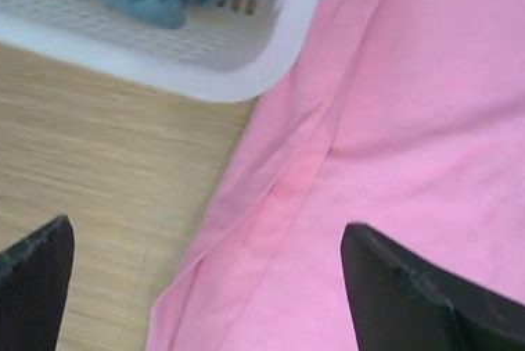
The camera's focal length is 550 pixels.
* **remaining stroke from fingertips to the pink cloth located at (470, 103):** 150 millimetres
* **left or right from the jaws to the pink cloth located at (470, 103):** right
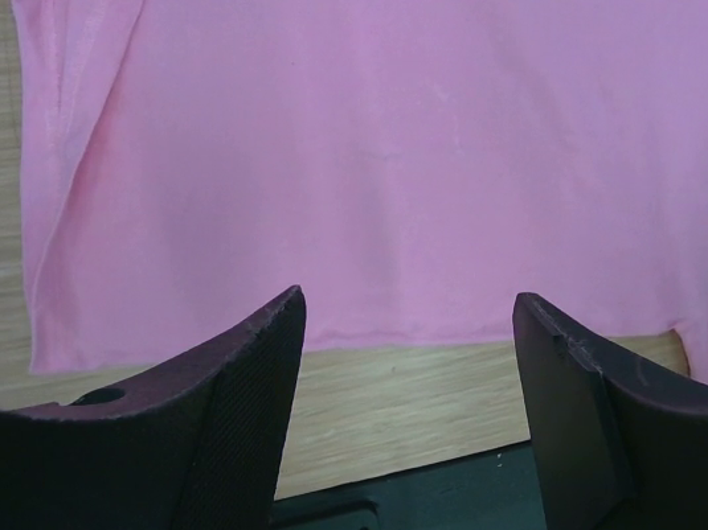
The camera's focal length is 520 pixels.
* **remaining stroke from fingertips to the pink cloth located at (418, 119):** 178 millimetres
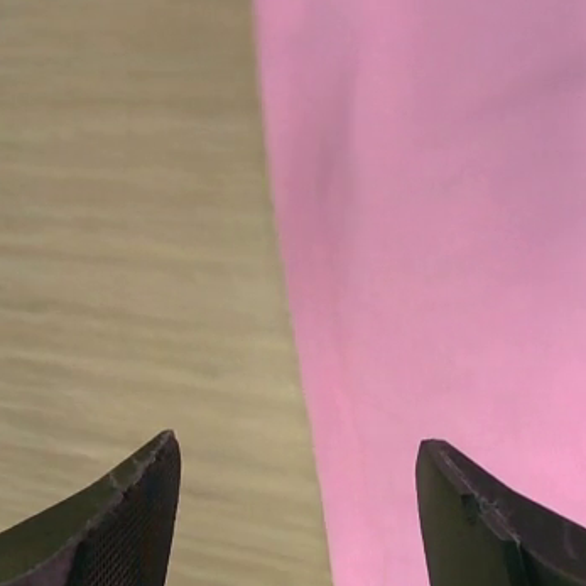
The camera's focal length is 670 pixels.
* **remaining stroke from fingertips to the pink cloth located at (564, 179):** 131 millimetres
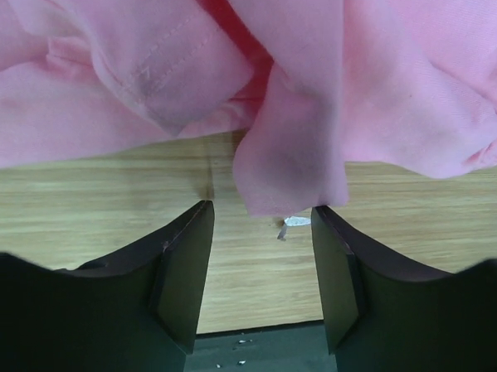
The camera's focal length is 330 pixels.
* **remaining stroke from fingertips to the pink cloth located at (399, 70):** 18 millimetres
